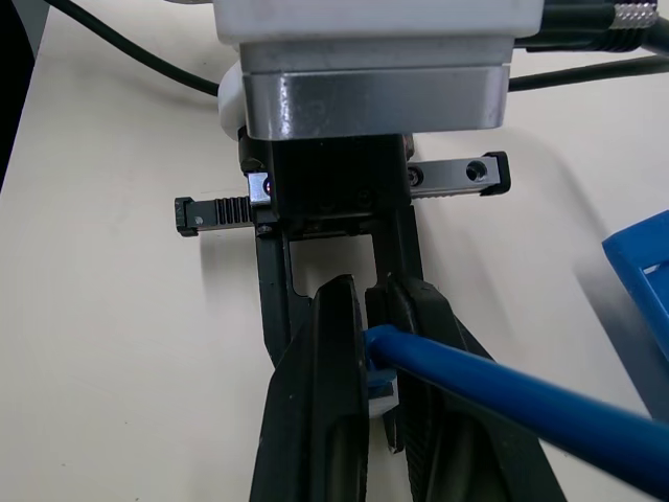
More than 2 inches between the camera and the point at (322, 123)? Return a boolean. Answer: true
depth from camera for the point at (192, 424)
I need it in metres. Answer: 0.138
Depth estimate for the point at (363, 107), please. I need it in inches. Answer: 2.7
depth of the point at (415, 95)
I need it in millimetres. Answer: 69
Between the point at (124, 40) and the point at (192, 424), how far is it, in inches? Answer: 6.3
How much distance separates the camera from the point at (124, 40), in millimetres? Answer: 176
